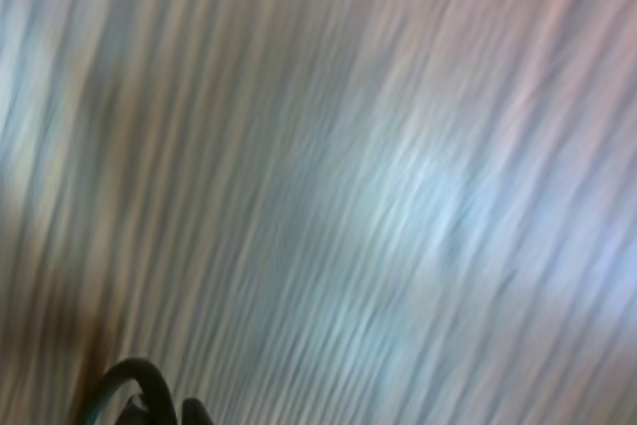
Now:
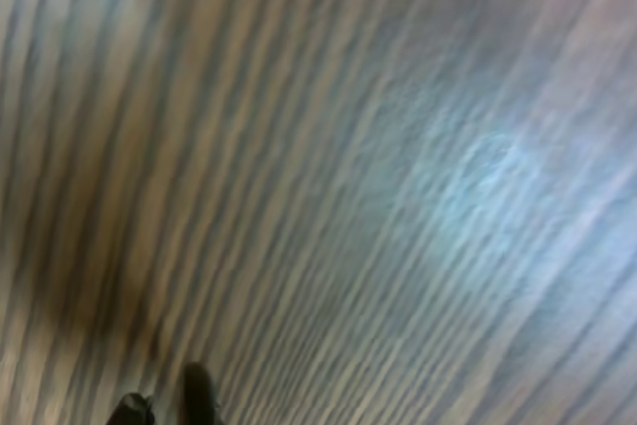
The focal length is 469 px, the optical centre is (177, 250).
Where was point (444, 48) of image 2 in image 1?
out of view
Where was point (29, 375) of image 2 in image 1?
[28, 93]
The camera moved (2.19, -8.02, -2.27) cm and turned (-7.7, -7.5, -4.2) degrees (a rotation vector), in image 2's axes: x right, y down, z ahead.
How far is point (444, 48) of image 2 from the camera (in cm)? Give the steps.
Match in image 1: out of view, so can't triangulate
Depth by eye: about 8.6 cm
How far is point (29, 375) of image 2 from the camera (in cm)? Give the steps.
Match in image 1: (28, 93)
Lens distortion: small
With the camera's turn undone = (28, 93) rotated by (7.7, 7.5, 4.2) degrees = (101, 17)
Shift in y = 17 - 375 = -358 px
Pixels from centre = 17 - 250 = -233 px
Depth = (focal length * move down - pixels from centre * move ahead) / shift = (469 * (-8.02) - (-233) * (-2.27)) / (-358) = (-3761.38 - 528.91) / (-358) = -4290.29 / (-358) = 12.0 cm
